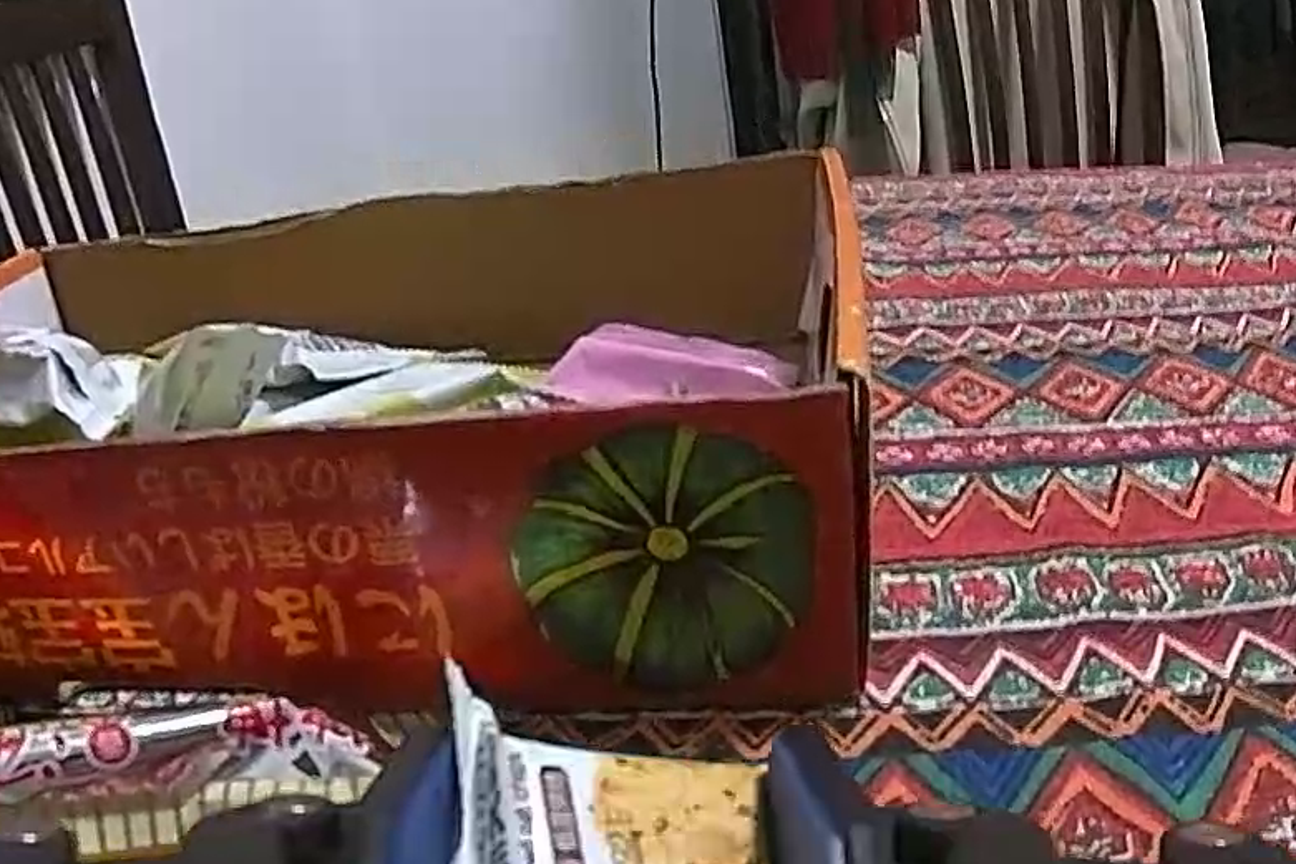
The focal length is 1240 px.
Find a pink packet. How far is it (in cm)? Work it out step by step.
Position in the image: (616, 362)
Edges: (556, 363), (784, 363)
Apparent span = 784 − 556 = 228 px
Real span ≈ 6.6 cm
Distance = focal length × real span / apparent span = 1240 × 6.6 / 228 = 35.9 cm
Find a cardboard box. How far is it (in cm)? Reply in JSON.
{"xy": [634, 556], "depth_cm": 23.7}
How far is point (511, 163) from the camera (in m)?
1.981
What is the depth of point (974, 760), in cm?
22.6
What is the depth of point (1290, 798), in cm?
19.8
